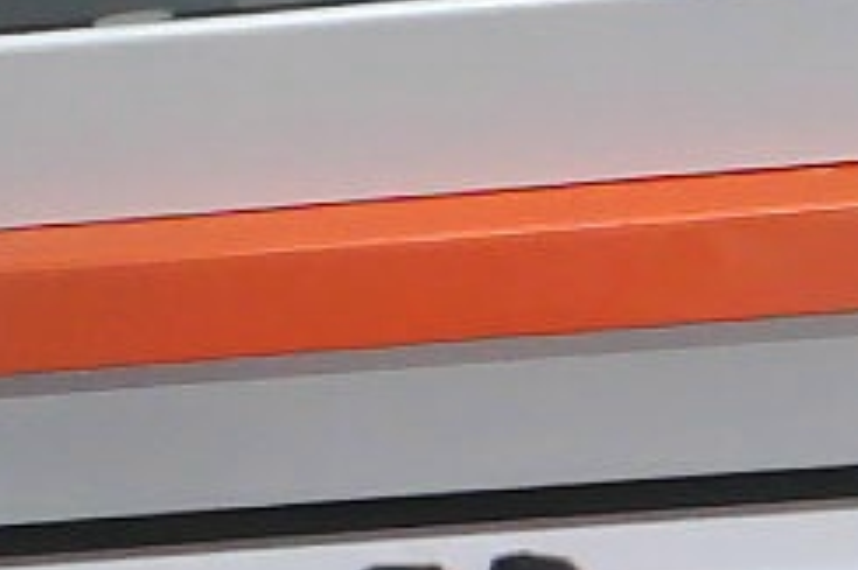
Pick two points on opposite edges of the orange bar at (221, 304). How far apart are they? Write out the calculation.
Physical size ≈ 2.8 cm
Edges: (214, 213), (225, 356)
Size in pixels = √((225 − 214)² + (356 − 213)²) = 143 px
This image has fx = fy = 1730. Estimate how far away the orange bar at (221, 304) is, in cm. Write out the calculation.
Distance = focal length × physical size / size in pixels = 1730 × 2.8 / 143 = 33.9 cm
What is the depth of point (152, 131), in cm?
33.3
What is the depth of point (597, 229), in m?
0.318
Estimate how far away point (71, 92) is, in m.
0.331
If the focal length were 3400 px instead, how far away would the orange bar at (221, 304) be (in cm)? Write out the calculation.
Distance = focal length × physical size / size in pixels = 3400 × 2.8 / 143 = 66.6 cm
